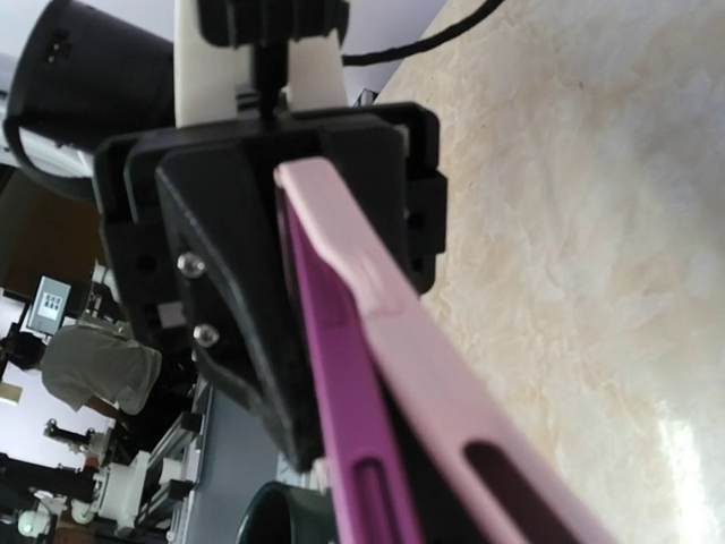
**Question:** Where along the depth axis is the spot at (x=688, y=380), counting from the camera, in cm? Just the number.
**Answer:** 18.3

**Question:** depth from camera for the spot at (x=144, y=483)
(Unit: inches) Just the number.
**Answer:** 40.8

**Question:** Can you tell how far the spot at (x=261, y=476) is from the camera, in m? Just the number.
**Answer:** 0.537

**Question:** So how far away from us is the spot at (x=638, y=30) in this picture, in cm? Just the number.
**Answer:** 26.1

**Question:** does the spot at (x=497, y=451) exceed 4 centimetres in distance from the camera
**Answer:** yes

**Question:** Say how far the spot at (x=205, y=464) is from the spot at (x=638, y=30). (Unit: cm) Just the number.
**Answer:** 70.8

